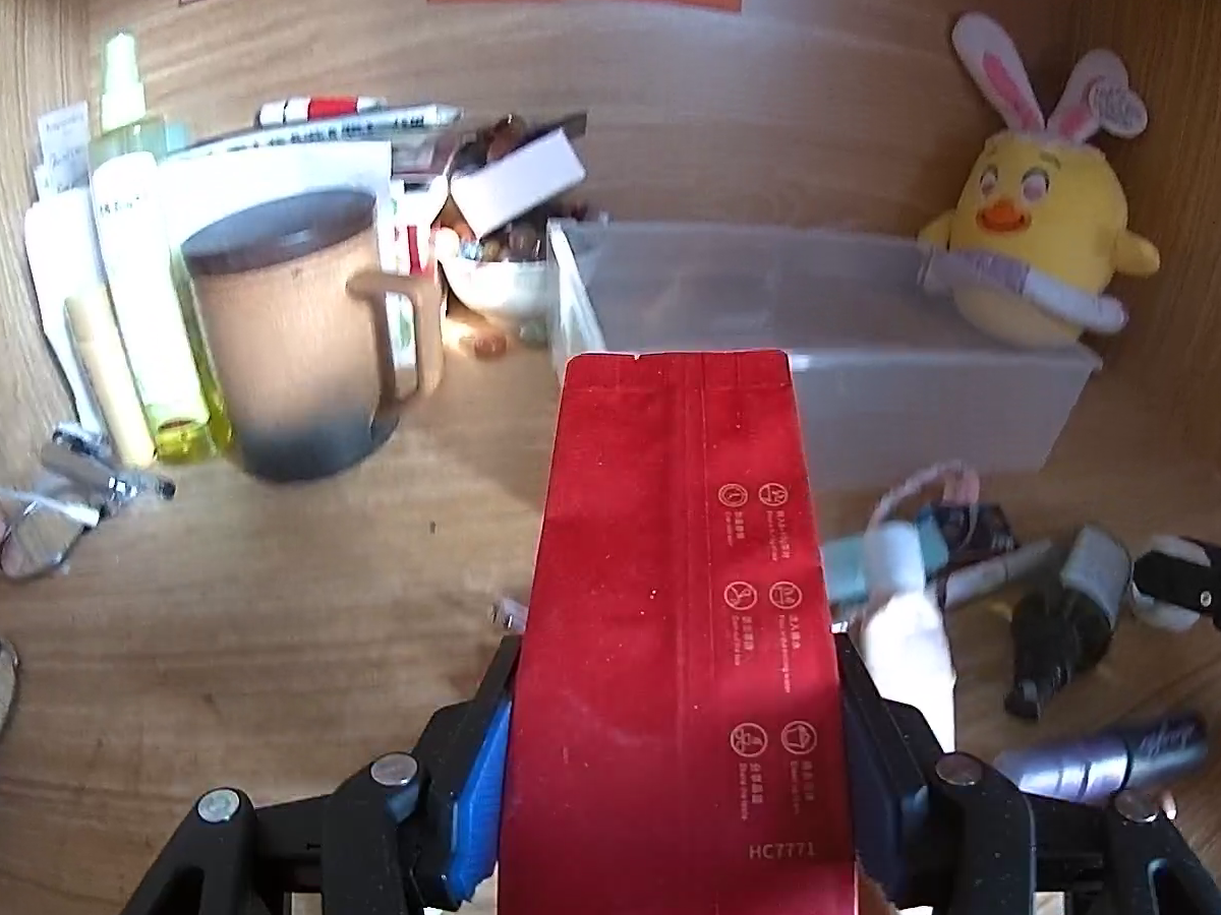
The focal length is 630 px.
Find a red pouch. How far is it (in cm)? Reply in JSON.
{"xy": [676, 777], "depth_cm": 8.5}
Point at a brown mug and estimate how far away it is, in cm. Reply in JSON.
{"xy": [291, 286], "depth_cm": 19.1}
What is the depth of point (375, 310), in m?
0.229
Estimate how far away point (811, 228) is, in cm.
46.5
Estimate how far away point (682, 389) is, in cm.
14.0
